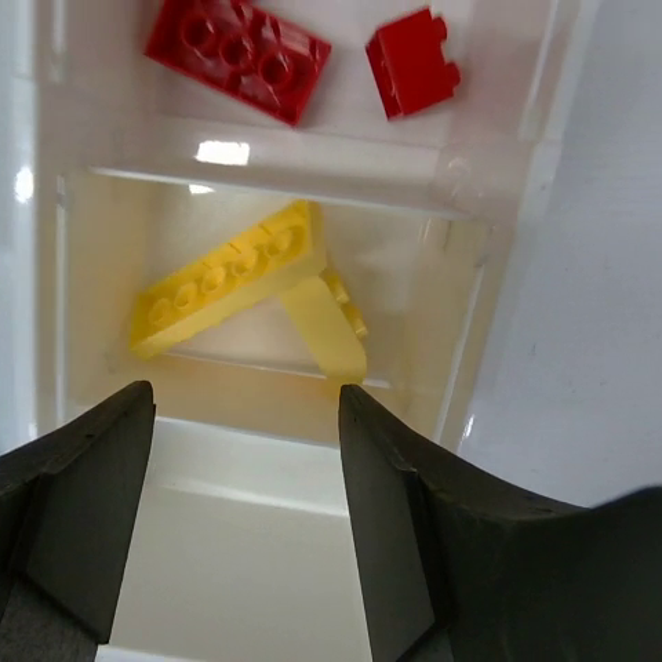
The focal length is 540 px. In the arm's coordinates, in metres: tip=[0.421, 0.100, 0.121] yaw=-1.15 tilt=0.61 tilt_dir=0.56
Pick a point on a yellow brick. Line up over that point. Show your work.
Yellow brick: pixel (282, 251)
Spot straight below the gripper: (275, 310)
Gap right in the image ~ 0.005 m
Gap up in the image ~ 0.032 m
Image right, in the arm's axes = (cos(yaw), sin(yaw)) = (cos(-1.15), sin(-1.15)) = (0.408, -0.913)
Image up, in the arm's axes = (-sin(yaw), cos(yaw)) = (0.913, 0.408)
Move = gap right * image right + gap up * image up = 0.005 * (0.408, -0.913) + 0.032 * (0.913, 0.408) = (0.031, 0.008) m
Target = tip + move = (0.421, 0.100) + (0.031, 0.008) = (0.452, 0.108) m
Length of the move = sqrt(0.031**2 + 0.008**2) = 0.032 m
Lined up to begin with (within 0.02 m)? 0.032 >= 0.02, so no
